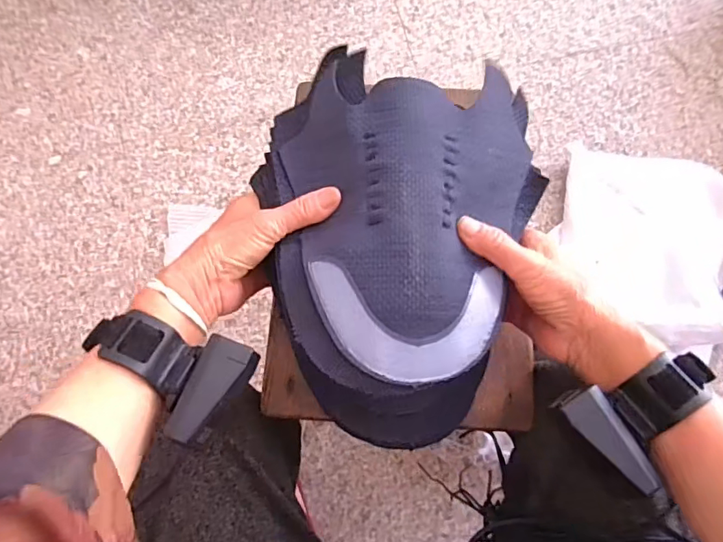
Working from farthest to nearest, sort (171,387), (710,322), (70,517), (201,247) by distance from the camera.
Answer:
1. (710,322)
2. (201,247)
3. (171,387)
4. (70,517)

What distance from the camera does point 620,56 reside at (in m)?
1.00

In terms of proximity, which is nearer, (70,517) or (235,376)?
(70,517)

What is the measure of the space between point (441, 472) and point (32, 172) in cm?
88.8

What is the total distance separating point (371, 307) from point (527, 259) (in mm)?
112

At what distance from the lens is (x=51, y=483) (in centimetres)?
24.0

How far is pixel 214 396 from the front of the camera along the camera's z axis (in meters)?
0.31

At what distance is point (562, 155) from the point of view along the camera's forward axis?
36.54 inches

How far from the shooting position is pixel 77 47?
0.99 metres

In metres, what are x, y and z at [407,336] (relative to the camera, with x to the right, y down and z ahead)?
(0.030, 0.043, 0.328)

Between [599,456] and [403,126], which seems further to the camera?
[403,126]

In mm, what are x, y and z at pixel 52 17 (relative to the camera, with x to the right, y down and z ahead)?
(-627, -514, 1006)

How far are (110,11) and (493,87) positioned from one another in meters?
0.96

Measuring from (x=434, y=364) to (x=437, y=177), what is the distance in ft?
0.43

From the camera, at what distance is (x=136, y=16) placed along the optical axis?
101.4 centimetres

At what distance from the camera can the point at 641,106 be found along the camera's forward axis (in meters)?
0.97

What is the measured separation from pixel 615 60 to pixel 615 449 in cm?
94.5

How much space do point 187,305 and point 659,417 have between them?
1.009ft

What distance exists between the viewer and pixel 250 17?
1023mm

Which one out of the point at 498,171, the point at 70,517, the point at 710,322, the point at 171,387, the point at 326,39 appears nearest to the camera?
the point at 70,517

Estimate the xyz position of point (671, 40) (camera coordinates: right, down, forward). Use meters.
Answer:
(0.633, -0.472, 1.014)

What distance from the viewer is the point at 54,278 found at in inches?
33.68

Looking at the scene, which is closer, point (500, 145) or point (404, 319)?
point (404, 319)
